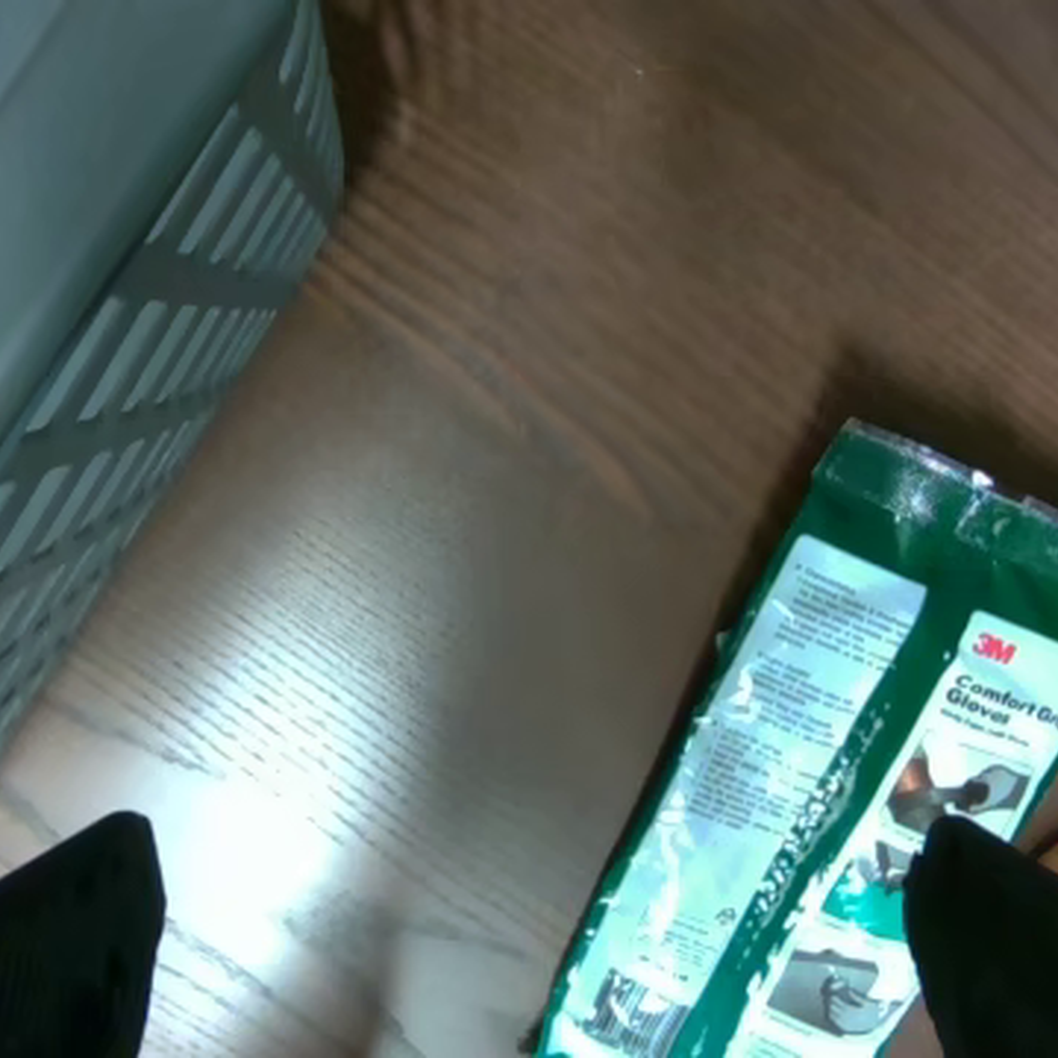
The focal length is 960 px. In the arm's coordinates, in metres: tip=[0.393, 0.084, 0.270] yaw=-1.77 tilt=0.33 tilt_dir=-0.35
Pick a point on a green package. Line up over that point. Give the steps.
Green package: at (953, 618)
Going straight down, the gripper lands at: (491, 521)
Gap right in the image ~ 0.166 m
Gap up in the image ~ -0.030 m
Image right, in the arm's axes = (cos(yaw), sin(yaw)) = (cos(-1.77), sin(-1.77)) = (-0.198, -0.980)
Image up, in the arm's axes = (-sin(yaw), cos(yaw)) = (0.980, -0.198)
Move = gap right * image right + gap up * image up = 0.166 * (-0.198, -0.980) + (-0.030) * (0.980, -0.198) = (-0.062, -0.157) m
New position = tip + move = (0.393, 0.084) + (-0.062, -0.157) = (0.331, -0.073) m
Length of the move = sqrt((-0.062)**2 + (-0.157)**2) = 0.169 m
Already lined up (within 0.02 m)? 0.169 >= 0.02, so no
